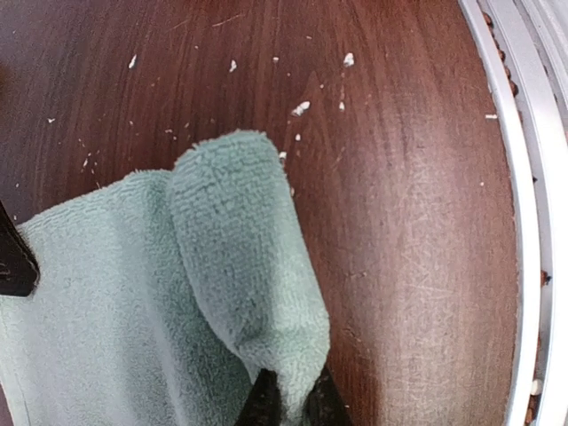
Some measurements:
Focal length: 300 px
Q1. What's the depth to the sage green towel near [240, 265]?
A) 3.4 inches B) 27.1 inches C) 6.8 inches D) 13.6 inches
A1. A

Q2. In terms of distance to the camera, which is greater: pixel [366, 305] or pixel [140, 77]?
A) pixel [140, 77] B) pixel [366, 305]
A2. A

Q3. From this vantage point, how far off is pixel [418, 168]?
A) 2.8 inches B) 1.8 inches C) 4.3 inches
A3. C

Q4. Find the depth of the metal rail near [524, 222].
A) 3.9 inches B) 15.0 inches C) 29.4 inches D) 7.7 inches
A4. A

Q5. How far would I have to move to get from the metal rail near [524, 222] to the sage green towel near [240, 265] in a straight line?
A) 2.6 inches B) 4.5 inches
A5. B

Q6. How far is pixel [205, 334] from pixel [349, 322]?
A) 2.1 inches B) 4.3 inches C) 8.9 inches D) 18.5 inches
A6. A

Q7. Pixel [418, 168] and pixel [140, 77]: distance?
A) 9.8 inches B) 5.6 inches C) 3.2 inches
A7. B

